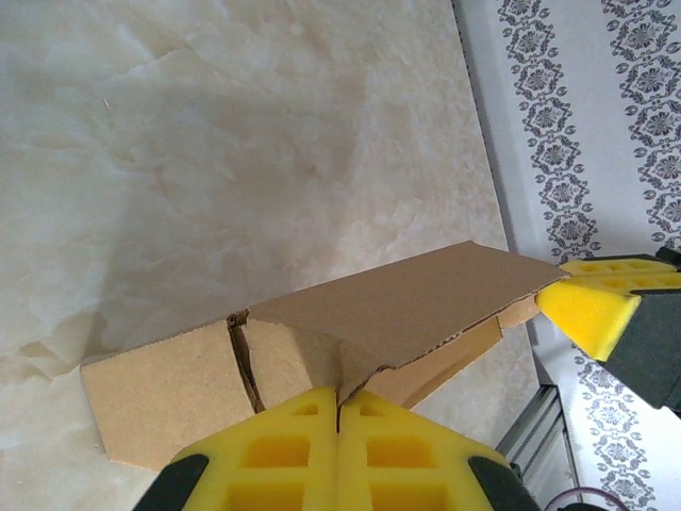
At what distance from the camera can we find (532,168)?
0.668 metres

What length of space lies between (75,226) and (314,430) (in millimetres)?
207

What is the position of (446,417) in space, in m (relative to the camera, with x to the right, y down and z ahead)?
(0.121, 0.170, 0.446)

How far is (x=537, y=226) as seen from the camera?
67.6 cm

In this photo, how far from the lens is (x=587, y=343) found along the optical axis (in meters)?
0.184

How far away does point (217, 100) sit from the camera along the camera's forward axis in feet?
0.979

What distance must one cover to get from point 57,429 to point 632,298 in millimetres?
269

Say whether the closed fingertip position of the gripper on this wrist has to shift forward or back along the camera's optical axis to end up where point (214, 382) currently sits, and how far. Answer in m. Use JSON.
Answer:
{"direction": "forward", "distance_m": 0.045}

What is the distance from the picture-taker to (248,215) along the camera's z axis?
30.3 cm

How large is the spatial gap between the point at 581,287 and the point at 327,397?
15.0 centimetres

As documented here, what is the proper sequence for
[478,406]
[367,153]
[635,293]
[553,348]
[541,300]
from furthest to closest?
[553,348], [478,406], [367,153], [541,300], [635,293]

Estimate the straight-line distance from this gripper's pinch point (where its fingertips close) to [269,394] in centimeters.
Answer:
3.4

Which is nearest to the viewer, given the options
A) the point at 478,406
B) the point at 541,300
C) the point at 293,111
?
the point at 541,300

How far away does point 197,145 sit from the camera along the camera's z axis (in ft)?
0.923

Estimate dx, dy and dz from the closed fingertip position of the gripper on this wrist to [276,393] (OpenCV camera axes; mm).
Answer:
(-17, 4, 26)

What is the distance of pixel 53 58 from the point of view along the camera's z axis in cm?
22.6

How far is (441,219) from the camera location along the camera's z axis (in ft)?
1.648

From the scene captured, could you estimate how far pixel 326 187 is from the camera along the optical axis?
366 millimetres

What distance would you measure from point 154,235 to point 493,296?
0.196m

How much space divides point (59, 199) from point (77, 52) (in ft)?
0.287

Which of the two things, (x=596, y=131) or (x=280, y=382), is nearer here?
(x=280, y=382)

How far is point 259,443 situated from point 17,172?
8.36 inches

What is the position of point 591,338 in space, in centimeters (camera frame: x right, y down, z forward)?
(11.4, 3.5, 18.3)

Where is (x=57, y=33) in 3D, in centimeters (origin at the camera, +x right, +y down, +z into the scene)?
(-15.2, -12.5, 22.9)

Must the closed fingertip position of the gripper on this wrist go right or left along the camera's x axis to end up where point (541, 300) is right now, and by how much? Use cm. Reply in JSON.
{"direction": "right", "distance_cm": 9.8}

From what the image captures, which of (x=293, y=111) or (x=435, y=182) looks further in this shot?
(x=435, y=182)

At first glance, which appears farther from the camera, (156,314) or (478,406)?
(478,406)
